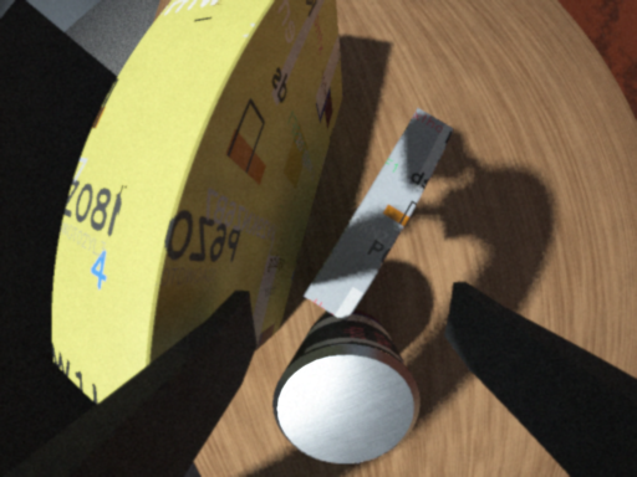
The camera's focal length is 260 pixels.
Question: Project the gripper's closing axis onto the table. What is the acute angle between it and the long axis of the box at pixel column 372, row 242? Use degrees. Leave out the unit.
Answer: 56

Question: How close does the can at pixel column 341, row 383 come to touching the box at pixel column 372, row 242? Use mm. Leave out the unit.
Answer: 5

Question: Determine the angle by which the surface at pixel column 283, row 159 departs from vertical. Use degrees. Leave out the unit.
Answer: 0

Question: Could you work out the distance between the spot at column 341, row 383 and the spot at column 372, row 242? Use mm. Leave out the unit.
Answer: 75

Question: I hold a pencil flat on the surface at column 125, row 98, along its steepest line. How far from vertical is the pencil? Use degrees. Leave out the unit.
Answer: 90

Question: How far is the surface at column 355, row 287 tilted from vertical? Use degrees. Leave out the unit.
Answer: 90

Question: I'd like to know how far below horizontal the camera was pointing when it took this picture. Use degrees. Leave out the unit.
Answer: 82

